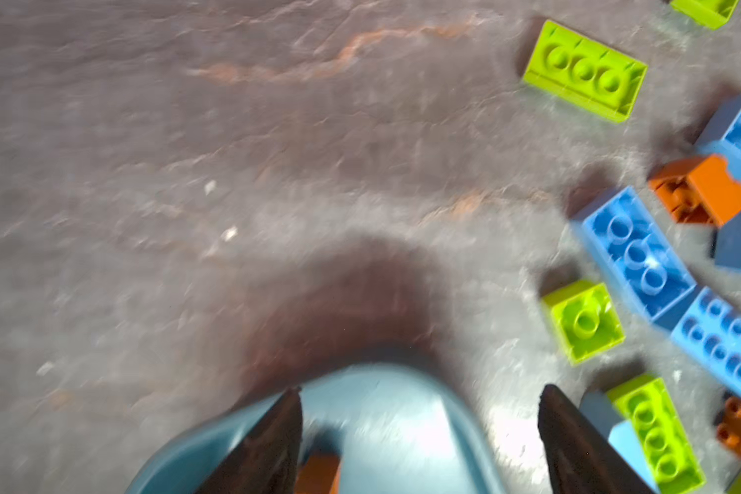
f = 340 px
Operator: How far is the orange-brown brick at (700,195) from the end effector fingertips? Use a full sentence.
Robot: The Euclidean distance from the gripper fingertips to the orange-brown brick at (700,195) is 7.1 in.
Operator: From the wrist camera view, how far is the small green brick at (578,307) from the fingertips? Use a full sentence.
Robot: Right now, the small green brick at (578,307) is 5.1 in from the gripper tips.
